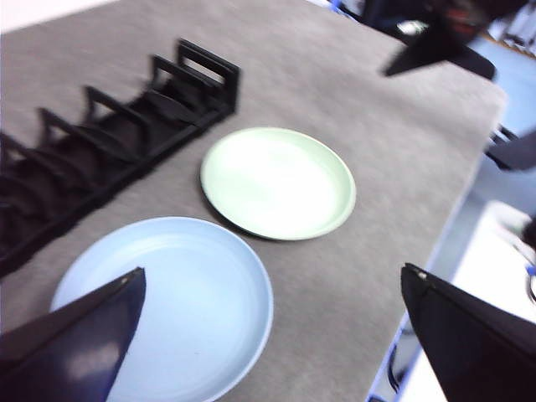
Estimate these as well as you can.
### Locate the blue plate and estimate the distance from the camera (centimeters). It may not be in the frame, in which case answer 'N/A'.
(x=167, y=302), 38.4 cm

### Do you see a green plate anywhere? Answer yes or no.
yes

